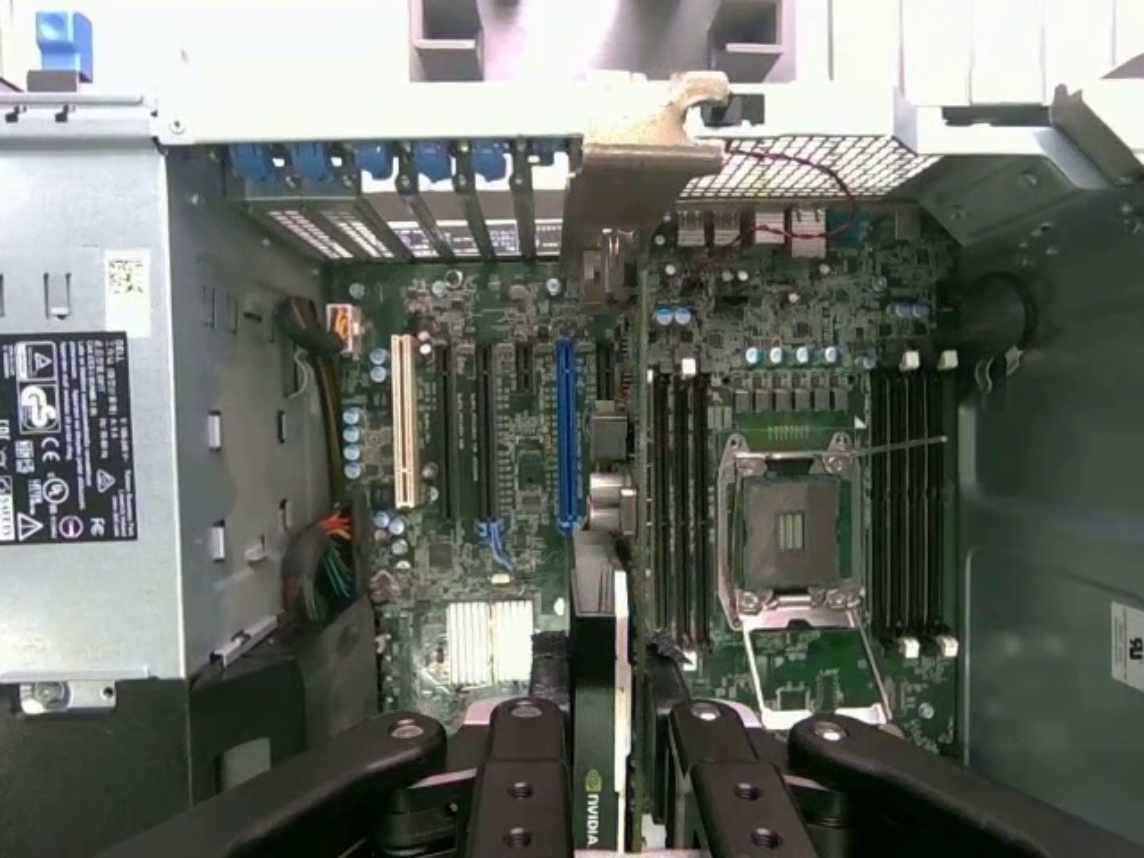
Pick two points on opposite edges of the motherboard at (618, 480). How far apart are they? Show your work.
Real size ≈ 31.7 cm
Edges: (347, 482), (951, 478)
Size in pixels = √((951 − 347)² + (482 − 478)²) = 604 px
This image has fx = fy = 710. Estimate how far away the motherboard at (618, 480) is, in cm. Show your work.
Depth = focal length × real size ÷ size in pixels = 710 × 31.7 ÷ 604 = 37.3 cm
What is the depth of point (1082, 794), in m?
0.288
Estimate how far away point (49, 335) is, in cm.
21.4
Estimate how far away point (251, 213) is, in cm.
26.7
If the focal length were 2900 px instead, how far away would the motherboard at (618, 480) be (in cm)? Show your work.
Depth = focal length × real size ÷ size in pixels = 2900 × 31.7 ÷ 604 = 152.2 cm
